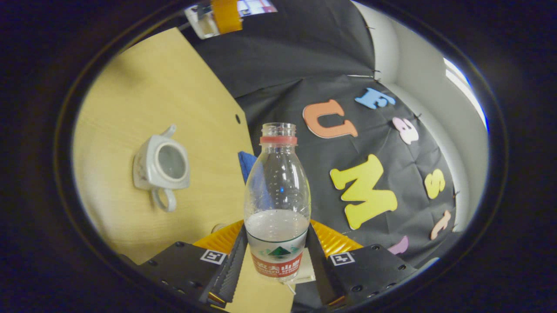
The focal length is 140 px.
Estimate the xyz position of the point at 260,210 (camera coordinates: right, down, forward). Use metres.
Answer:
(-0.015, 0.045, 0.101)

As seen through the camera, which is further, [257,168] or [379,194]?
[379,194]

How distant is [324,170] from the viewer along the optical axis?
648mm

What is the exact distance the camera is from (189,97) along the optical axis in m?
0.299

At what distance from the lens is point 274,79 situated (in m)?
0.924

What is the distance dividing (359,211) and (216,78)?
100.2cm

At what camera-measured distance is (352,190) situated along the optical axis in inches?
22.74

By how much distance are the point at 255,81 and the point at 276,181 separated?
107.3cm

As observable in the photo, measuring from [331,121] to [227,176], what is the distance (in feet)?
2.251

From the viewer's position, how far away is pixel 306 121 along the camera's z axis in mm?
790

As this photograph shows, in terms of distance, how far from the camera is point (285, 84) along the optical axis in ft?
3.197

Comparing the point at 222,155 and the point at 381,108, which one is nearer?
the point at 222,155

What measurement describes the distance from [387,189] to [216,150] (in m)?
0.775

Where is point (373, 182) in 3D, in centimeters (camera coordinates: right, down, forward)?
(46.4, 12.7, 57.4)

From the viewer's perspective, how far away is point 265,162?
108 mm

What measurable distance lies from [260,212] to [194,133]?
300 mm

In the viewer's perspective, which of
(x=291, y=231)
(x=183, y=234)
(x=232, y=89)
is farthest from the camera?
(x=232, y=89)

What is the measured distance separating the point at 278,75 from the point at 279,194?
3.636 ft

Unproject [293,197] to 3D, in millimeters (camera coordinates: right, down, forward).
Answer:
(10, 32, 102)

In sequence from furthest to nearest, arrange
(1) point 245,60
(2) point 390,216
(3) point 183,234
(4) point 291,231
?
(1) point 245,60, (2) point 390,216, (3) point 183,234, (4) point 291,231

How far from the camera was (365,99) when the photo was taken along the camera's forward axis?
0.843 m

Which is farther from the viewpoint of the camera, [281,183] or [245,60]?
[245,60]

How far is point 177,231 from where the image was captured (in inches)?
5.64
